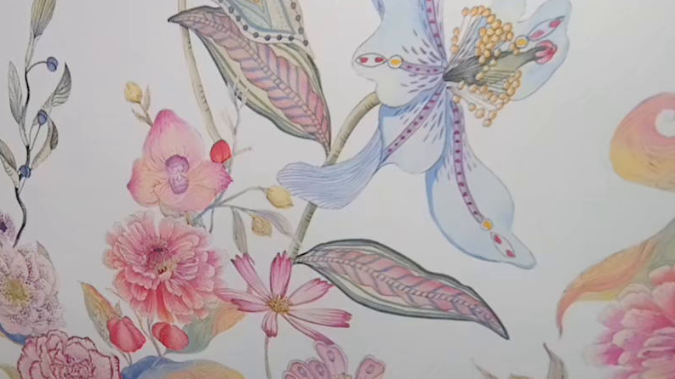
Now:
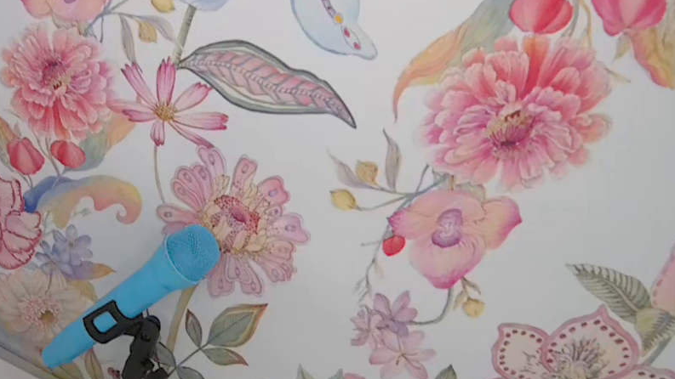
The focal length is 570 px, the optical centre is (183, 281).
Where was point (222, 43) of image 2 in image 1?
[346, 241]
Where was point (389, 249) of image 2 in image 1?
out of view
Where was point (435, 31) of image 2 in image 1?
[612, 245]
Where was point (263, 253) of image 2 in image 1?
out of view
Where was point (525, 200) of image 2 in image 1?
out of view
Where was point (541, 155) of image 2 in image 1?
out of view
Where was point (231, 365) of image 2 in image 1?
out of view
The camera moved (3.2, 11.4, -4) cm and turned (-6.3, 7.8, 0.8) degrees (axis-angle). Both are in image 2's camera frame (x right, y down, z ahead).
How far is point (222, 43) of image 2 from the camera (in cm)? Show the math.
Same point in image 1: (346, 241)
Lens distortion: small, but non-square pixels can throw off triangulation
Depth by eye ≈ 49.8 cm
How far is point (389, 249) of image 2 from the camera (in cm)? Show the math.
Same point in image 1: out of view, so can't triangulate
Depth by eye ≈ 53.6 cm
